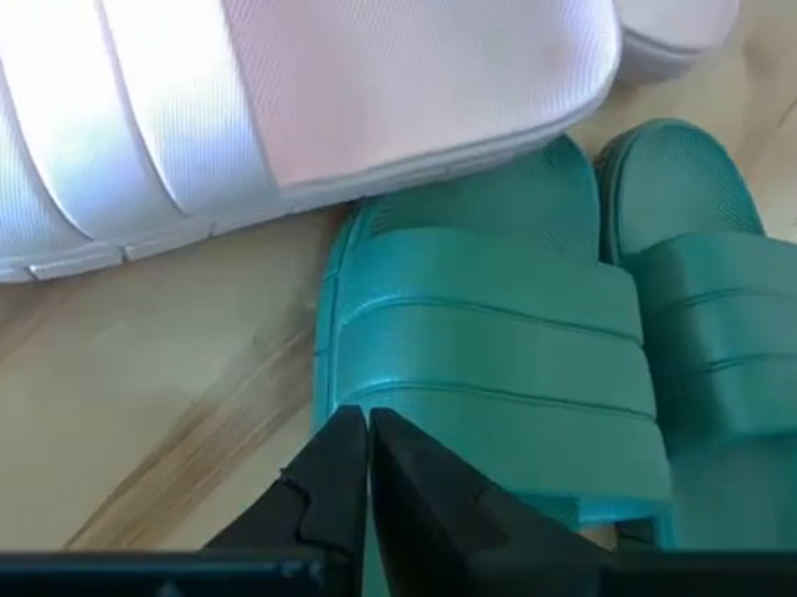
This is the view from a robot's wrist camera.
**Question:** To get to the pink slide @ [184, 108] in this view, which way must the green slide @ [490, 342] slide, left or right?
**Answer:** Left.

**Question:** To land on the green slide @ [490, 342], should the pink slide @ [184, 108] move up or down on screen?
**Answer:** Down.

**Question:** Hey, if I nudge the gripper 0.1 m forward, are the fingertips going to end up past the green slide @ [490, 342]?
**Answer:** Yep.

